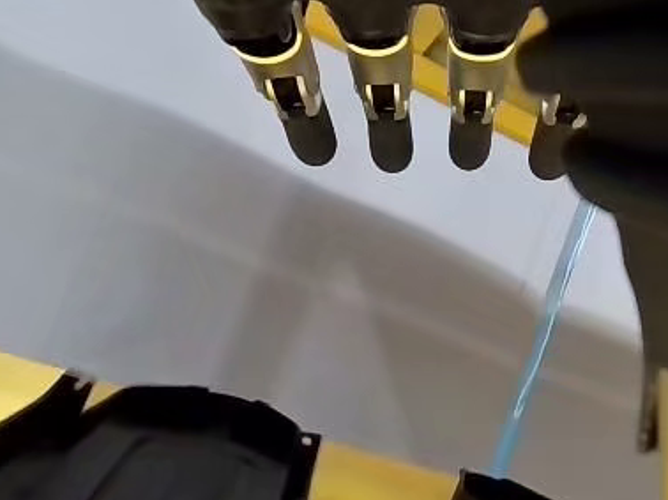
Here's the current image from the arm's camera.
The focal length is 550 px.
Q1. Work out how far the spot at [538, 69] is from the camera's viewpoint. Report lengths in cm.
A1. 6.5 cm

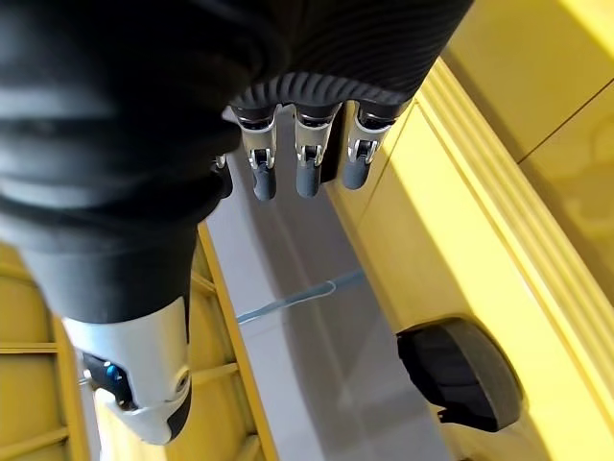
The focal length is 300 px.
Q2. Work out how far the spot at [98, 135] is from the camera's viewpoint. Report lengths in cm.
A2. 4.4 cm

